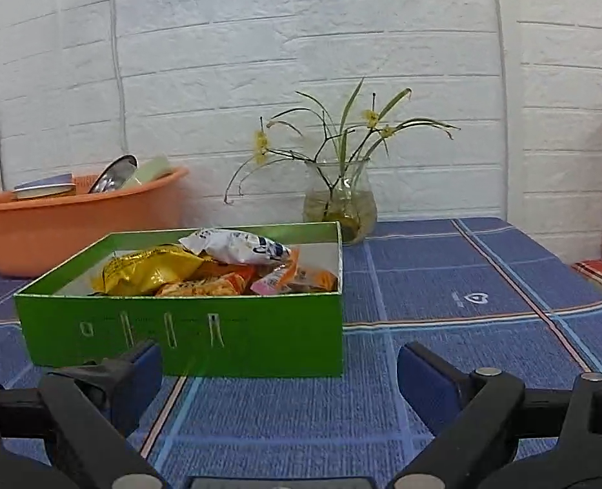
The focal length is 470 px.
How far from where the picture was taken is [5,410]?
7.5cm

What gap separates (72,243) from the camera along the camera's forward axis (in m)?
0.582

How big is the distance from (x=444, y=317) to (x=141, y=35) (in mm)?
676

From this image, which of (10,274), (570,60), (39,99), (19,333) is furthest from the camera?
(39,99)

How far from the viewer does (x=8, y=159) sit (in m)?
0.829

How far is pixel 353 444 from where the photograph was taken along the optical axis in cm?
27.7

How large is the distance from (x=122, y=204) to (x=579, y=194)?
76.2 centimetres

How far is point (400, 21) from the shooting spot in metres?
0.719

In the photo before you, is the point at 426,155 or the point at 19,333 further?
the point at 426,155

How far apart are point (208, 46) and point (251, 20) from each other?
0.086 metres

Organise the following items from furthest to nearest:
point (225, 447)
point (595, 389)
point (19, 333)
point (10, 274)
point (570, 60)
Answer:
point (570, 60) > point (10, 274) > point (19, 333) > point (225, 447) > point (595, 389)

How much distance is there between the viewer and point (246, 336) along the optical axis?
349 millimetres

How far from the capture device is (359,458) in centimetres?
26.6

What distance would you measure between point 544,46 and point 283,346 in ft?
2.295

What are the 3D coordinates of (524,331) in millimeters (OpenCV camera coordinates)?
(200, 79, 393)

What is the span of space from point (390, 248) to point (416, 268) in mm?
91

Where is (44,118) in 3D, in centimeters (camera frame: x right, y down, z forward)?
(-48.8, -23.9, 80.2)

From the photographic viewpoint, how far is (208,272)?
442 mm

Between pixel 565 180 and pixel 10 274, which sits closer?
pixel 10 274

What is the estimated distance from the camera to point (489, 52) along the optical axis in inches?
28.40

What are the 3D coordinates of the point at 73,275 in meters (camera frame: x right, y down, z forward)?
(-0.238, 0.034, 0.466)

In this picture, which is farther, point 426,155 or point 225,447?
point 426,155

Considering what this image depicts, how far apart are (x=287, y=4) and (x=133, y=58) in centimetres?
28.5
